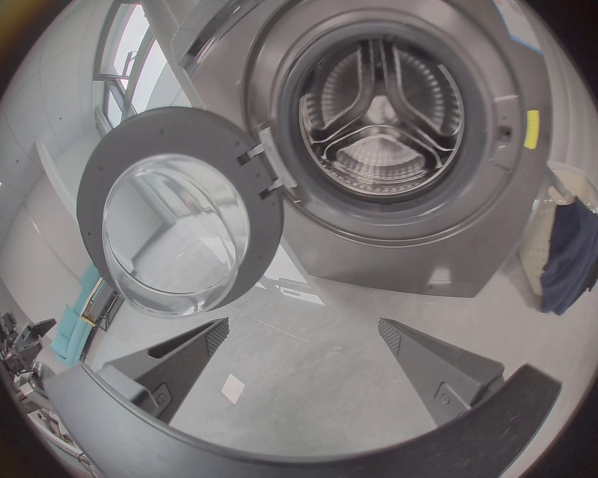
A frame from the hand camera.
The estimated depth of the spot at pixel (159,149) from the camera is 0.191 metres.
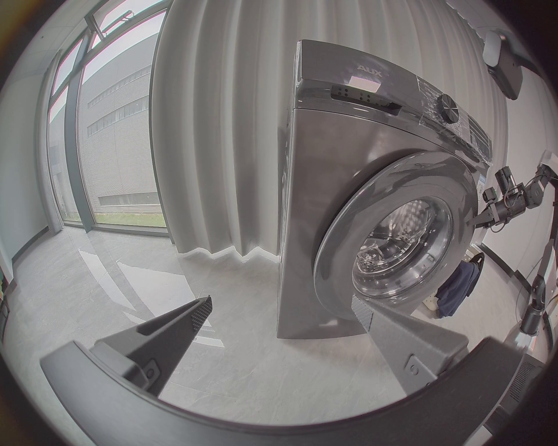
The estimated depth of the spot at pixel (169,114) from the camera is 0.569 metres.
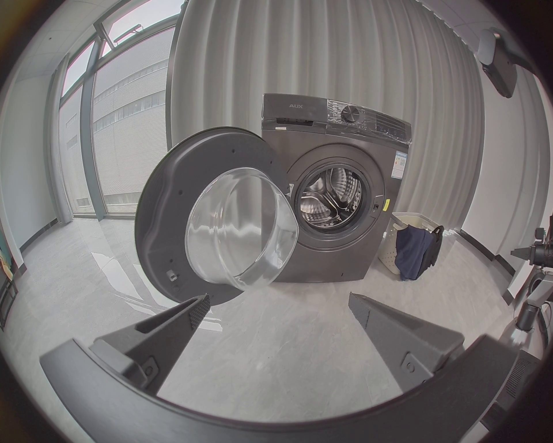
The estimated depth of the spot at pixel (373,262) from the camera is 0.943 metres.
